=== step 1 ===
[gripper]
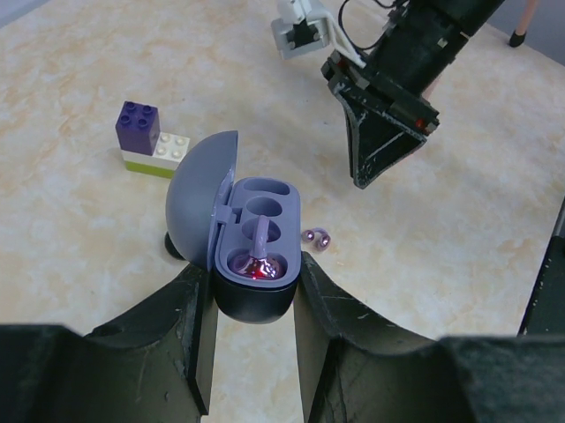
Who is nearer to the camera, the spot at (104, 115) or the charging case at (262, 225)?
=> the charging case at (262, 225)
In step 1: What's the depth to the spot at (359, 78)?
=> about 30.3 cm
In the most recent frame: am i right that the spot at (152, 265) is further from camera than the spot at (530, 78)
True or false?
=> false
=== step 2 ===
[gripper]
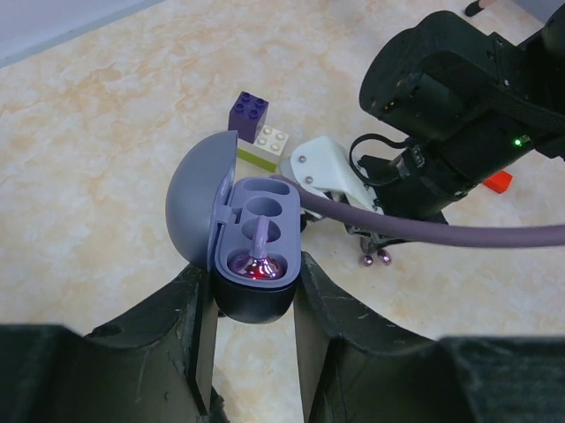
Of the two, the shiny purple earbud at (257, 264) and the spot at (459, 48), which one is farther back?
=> the spot at (459, 48)
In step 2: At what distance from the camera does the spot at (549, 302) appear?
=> about 44.8 cm
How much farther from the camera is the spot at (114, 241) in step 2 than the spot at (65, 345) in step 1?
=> 35.2 cm
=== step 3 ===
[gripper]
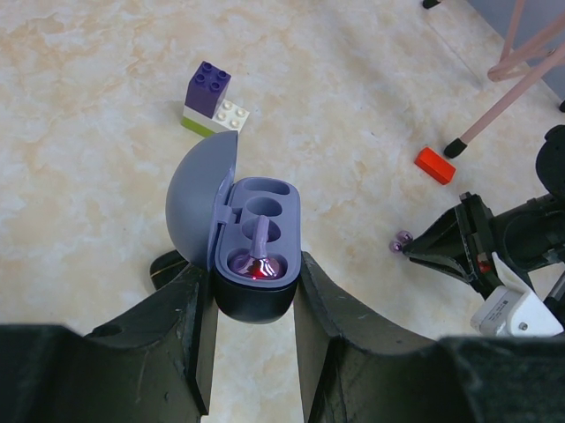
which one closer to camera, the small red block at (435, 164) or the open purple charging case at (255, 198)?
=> the open purple charging case
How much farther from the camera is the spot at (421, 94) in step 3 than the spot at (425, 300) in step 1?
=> 15.9 cm
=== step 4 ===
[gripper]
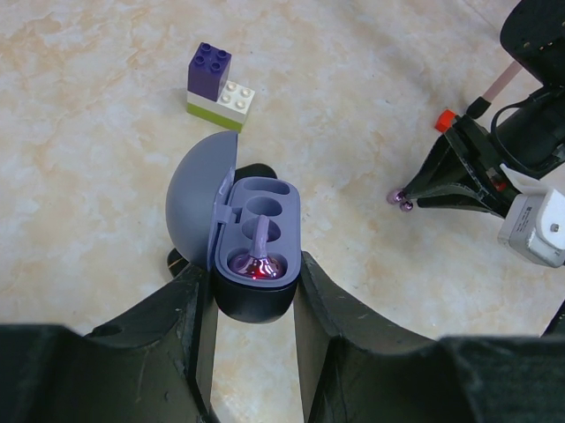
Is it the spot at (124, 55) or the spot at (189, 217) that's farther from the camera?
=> the spot at (124, 55)
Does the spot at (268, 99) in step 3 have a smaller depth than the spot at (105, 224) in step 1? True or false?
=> false
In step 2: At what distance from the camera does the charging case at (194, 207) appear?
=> about 11.8 cm
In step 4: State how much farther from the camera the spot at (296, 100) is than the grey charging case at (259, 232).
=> about 33.4 cm
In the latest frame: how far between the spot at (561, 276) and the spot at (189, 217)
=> about 49.0 cm
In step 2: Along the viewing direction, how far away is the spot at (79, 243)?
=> about 38.2 cm
